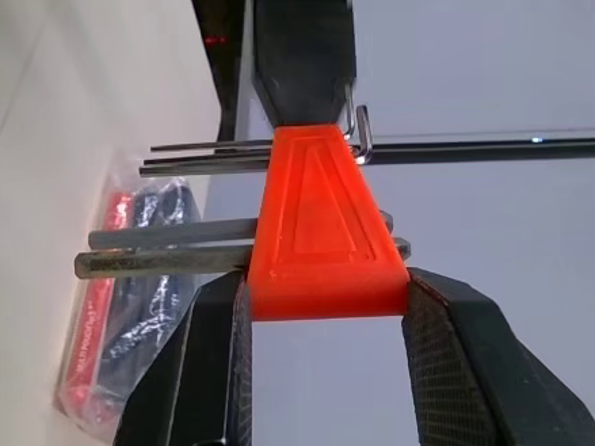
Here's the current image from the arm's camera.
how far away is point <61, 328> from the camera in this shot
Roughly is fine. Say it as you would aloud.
thirty-three centimetres
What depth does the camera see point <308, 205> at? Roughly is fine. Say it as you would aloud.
eleven centimetres
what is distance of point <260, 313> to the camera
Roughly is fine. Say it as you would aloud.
nine centimetres
